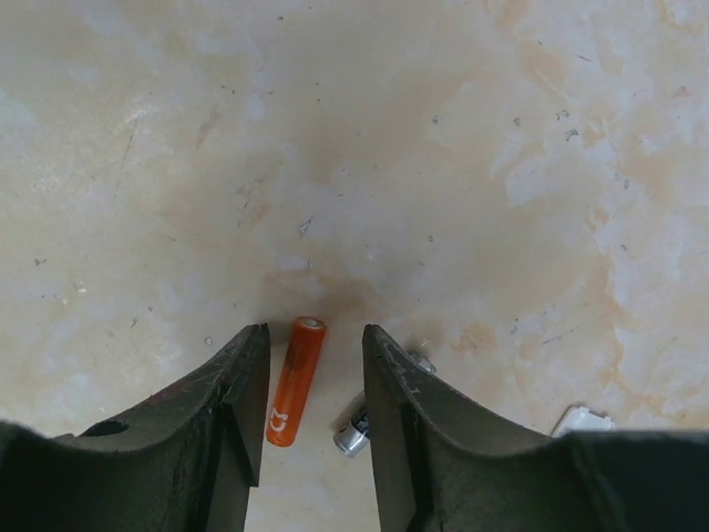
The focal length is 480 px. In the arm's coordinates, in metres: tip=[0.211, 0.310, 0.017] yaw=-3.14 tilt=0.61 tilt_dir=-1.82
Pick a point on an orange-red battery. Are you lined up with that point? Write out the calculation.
Orange-red battery: pixel (309, 329)
Where the gripper would land if lowered vertically: (311, 333)
Gap right in the image: about 0.000 m
Gap up in the image: about 0.001 m
Image right, in the arm's axes = (cos(yaw), sin(yaw)) = (cos(-3.14), sin(-3.14)) = (-1.000, -0.002)
Image up, in the arm's axes = (-sin(yaw), cos(yaw)) = (0.002, -1.000)
Move = gap right * image right + gap up * image up = 0.000 * (-1.000, -0.002) + 0.001 * (0.002, -1.000) = (0.000, -0.001) m
Target = tip + move = (0.211, 0.310) + (0.000, -0.001) = (0.211, 0.309) m
Distance to move = sqrt(0.000^2 + (-0.001)^2) = 0.001 m
Lined up (within 0.02 m)? 0.001 < 0.02, so yes
